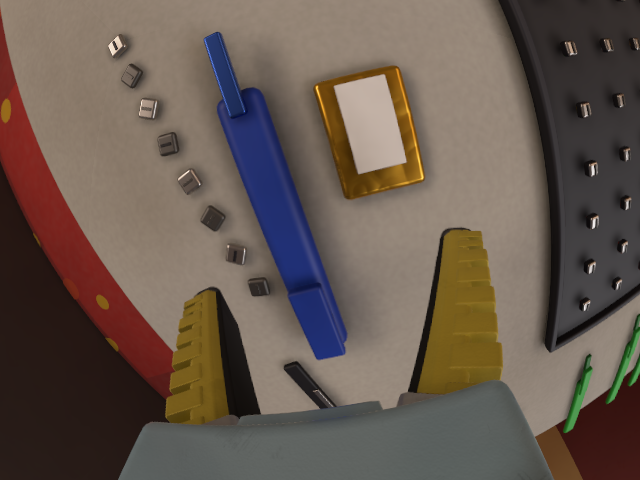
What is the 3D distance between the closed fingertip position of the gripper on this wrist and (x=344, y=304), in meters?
0.07

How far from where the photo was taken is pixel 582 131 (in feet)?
0.46

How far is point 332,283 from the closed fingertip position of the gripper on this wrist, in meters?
0.06

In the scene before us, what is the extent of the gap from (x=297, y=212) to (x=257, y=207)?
0.02m

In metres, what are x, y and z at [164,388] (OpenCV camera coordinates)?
(-0.892, 0.852, 1.375)

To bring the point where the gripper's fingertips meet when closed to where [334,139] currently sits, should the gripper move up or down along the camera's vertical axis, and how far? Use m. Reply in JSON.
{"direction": "up", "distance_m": 0.076}

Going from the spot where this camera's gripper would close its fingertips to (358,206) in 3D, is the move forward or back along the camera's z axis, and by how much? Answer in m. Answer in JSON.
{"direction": "forward", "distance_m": 0.036}

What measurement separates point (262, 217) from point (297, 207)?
0.02 meters

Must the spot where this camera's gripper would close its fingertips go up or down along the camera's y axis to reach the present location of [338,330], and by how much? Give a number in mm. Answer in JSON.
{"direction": "down", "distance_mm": 38}

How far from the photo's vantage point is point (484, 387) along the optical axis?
0.133ft

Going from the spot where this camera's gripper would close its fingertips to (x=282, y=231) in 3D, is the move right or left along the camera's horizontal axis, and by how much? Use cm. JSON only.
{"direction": "left", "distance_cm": 2.7}

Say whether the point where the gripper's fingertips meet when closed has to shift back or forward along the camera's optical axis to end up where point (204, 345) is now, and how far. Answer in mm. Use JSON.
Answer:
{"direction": "back", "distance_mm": 44}

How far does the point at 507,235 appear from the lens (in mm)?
179

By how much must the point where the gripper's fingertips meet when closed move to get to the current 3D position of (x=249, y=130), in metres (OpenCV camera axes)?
(-0.043, -0.080, 0.006)

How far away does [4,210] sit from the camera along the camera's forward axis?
2.825 ft

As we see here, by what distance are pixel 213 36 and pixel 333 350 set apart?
0.20 meters

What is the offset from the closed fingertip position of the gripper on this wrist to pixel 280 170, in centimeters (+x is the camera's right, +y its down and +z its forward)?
(-2.7, -5.9, 1.5)

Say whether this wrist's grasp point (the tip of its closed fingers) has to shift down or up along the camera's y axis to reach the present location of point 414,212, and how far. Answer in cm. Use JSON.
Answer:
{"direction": "up", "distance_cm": 3.9}

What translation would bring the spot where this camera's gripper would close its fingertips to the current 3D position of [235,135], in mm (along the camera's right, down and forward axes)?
(-51, -78, 7)

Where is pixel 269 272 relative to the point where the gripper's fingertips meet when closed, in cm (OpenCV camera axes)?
(-3.9, 0.0, 5.6)
